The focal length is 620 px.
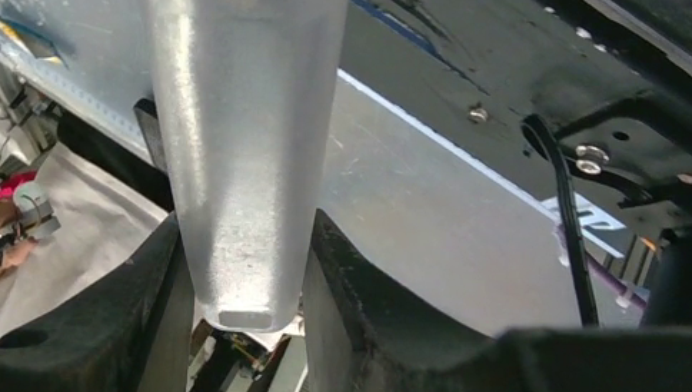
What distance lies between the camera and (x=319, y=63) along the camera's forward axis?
0.082m

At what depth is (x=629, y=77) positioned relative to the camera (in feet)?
0.840

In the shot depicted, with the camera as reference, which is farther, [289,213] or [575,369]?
[289,213]

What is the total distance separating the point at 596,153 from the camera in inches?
11.70

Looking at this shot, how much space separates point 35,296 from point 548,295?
778 millimetres

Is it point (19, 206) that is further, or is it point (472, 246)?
point (19, 206)

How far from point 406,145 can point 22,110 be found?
2.108ft

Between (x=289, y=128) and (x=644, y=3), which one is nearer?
(x=289, y=128)

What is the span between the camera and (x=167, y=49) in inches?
3.04

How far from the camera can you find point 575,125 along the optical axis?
292 millimetres

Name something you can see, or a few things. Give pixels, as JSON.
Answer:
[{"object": "clear plastic scoop", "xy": [240, 138]}]

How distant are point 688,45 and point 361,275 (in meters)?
0.213

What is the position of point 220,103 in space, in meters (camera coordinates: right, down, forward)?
(-0.018, -0.013, 0.084)

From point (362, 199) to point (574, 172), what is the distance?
203mm

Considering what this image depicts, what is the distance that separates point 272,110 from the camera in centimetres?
8.6

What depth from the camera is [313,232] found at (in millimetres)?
122

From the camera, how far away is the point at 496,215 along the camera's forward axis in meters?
0.410

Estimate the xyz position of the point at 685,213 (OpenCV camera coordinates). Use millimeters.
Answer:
(149, 7, 302)
